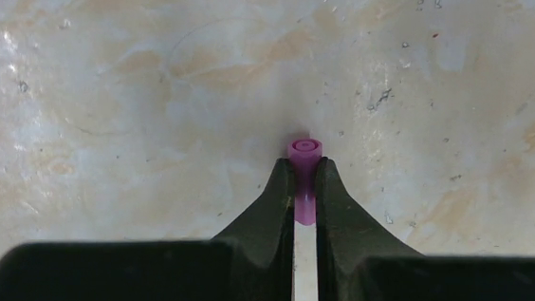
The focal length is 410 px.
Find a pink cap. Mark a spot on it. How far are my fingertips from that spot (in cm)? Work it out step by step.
Where the fingertips would meet: pixel (307, 171), depth ≈ 14.9 cm
Pink cap: pixel (304, 150), depth ≈ 14.3 cm
Ahead = object depth - fingertip depth = 14.3 - 14.9 = -0.6 cm
Right of the fingertips ≈ -0.1 cm
Down from the fingertips ≈ -0.8 cm
Total distance = sqrt(ahead^2 + right^2 + down^2) = sqrt((-0.6)^2 + (-0.1)^2 + (-0.8)^2) = 1.0 cm
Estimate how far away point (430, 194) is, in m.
0.170
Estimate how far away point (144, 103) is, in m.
0.138
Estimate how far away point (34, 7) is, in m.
0.124
